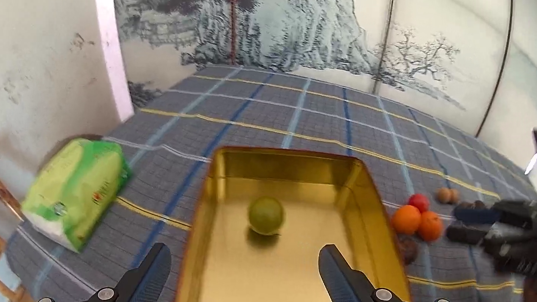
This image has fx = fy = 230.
If the orange @ (x=406, y=218) is struck on the side facing toward the green fruit @ (x=266, y=213), which way does it get knocked from the camera's view, left or right?
Answer:
right
Would shifting the green fruit @ (x=266, y=213) to the left, in the camera's view, reduce its clearance from the red fruit @ (x=418, y=201)?
Answer:
no
If the two vertical halves of the frame changed places, would the orange @ (x=406, y=218) be found to the left of the centre line?
Answer:
yes
